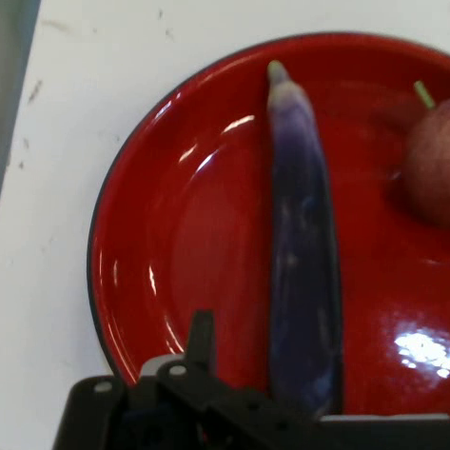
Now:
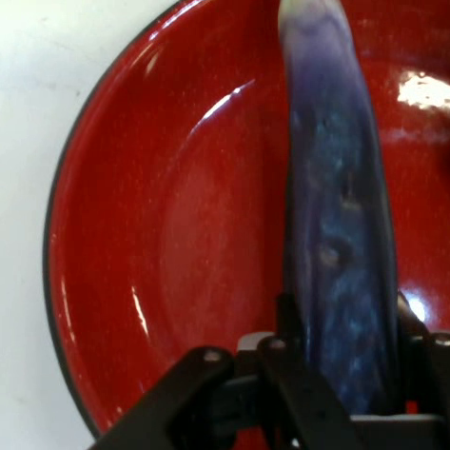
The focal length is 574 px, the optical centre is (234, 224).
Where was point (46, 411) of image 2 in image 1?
[84, 371]
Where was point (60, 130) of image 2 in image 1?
[103, 166]
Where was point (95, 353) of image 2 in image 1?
[122, 325]
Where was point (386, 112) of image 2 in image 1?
[347, 157]
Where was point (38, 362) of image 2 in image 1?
[80, 336]
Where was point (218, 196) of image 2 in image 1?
[217, 216]
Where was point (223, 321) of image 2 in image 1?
[217, 308]
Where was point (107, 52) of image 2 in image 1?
[141, 109]
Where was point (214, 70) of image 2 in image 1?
[218, 124]
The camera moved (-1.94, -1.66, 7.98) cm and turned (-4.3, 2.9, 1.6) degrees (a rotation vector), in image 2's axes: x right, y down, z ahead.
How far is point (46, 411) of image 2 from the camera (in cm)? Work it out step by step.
Same point in image 1: (84, 371)
Lens distortion: small
Without the rotation = (84, 371) rotated by (4.3, -2.9, -1.6) degrees = (59, 332)
Parallax in y = 332 − 411 = -79 px
Pixels from centre = 332 − 224 = 108 px
Depth = (focal length × move down − pixels from centre × move ahead) ÷ parallax = (574 × (-1.66) − 108 × 7.98) ÷ (-79) = (-952.84 − 861.84) ÷ (-79) = -1814.68 ÷ (-79) = 23.0 cm
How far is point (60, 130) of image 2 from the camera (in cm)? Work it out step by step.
Same point in image 1: (103, 166)
Lens distortion: small
Without the rotation = (103, 166) rotated by (4.3, -2.9, -1.6) degrees = (68, 125)
Parallax in x = 68 − 60 = 8 px, too small to triangulate
Depth ≈ 26.6 cm
